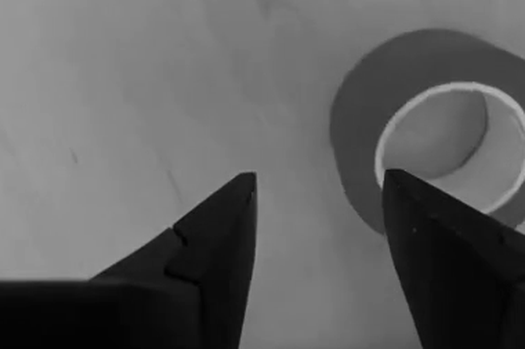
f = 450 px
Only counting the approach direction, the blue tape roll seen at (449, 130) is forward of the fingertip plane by 0.036 m.
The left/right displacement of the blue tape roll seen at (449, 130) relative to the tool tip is 0.046 m to the right.
